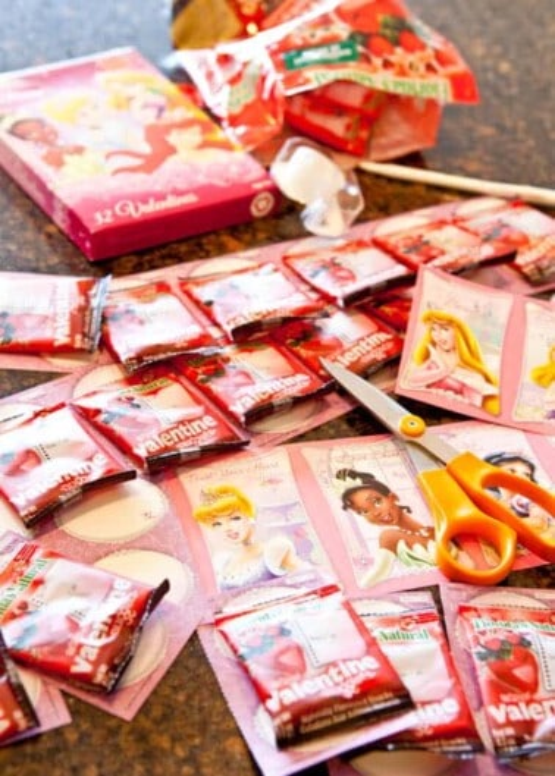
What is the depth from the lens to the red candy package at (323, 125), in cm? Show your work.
Edges: (285, 108), (369, 139)
True span parallel to the image plane ≈ 8.6 cm
Span in pixels = √((369 − 285)² + (139 − 108)²) = 90 px
Focal length ≈ 1140 px
Depth = focal length × true span / span in pixels = 1140 × 8.6 / 90 = 108.9 cm
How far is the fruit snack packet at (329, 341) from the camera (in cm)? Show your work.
Edges: (287, 350), (400, 335)
True span parallel to the image plane ≈ 8.8 cm
Span in pixels = √((400 − 287)² + (350 − 335)²) = 114 px
Depth = focal length × true span / span in pixels = 1140 × 8.8 / 114 = 88.0 cm
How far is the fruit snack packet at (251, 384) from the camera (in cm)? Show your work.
Edges: (177, 364), (325, 385)
True span parallel to the image plane ≈ 11.0 cm
Span in pixels = √((325 − 177)² + (385 − 364)²) = 149 px
Depth = focal length × true span / span in pixels = 1140 × 11.0 / 149 = 84.2 cm
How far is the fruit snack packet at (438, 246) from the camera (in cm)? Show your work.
Edges: (377, 246), (488, 246)
True span parallel to the image plane ≈ 9.6 cm
Span in pixels = 488 − 377 = 111 px
Depth = focal length × true span / span in pixels = 1140 × 9.6 / 111 = 98.6 cm
